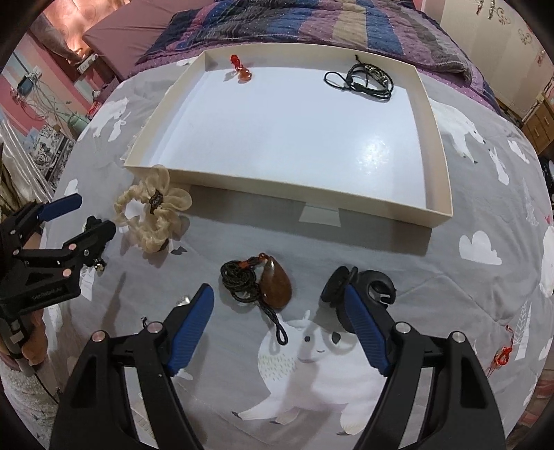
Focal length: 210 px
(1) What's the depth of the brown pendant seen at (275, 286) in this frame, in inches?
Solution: About 6.3 inches
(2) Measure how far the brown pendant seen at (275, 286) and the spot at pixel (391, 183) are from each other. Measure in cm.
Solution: About 14.3 centimetres
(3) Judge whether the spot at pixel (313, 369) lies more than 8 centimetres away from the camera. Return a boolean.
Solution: True
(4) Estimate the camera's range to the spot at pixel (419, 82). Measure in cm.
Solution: About 18.4 centimetres
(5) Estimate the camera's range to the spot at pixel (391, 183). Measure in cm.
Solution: About 18.2 centimetres
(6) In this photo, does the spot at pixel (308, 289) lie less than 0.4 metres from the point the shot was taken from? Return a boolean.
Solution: True
